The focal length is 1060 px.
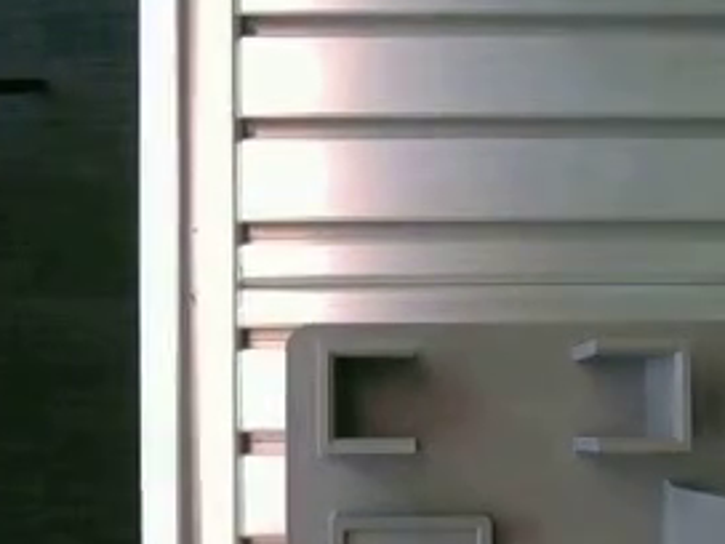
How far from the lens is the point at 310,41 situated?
16.48 inches

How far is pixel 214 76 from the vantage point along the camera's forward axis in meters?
0.417

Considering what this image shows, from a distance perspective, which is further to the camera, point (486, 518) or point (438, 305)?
point (438, 305)

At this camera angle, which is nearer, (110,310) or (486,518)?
(486,518)

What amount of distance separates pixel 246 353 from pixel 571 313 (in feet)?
0.410

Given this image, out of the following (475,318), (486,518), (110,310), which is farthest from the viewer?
(110,310)

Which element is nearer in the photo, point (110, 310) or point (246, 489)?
point (246, 489)

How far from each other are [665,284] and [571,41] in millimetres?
100

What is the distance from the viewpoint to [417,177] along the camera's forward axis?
1.349ft

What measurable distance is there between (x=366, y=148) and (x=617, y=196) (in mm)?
97

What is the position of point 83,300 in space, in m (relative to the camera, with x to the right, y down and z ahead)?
(-0.327, 0.035, 1.256)

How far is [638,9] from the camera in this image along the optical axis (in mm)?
417

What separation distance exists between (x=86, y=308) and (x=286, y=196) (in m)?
0.896

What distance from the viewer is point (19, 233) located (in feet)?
4.163

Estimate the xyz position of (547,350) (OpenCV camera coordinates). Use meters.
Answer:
(0.069, 0.030, 0.395)

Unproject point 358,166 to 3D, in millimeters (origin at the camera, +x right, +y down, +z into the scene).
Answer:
(-1, -39, 412)

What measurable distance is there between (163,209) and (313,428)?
0.331 feet

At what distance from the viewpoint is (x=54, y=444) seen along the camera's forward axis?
1.231 m

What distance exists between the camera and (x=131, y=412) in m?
1.236

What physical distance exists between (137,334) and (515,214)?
90.6 centimetres

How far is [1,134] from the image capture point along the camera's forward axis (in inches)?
50.66

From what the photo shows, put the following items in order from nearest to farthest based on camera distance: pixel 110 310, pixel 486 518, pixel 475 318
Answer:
pixel 486 518, pixel 475 318, pixel 110 310

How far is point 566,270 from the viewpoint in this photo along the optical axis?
406 millimetres
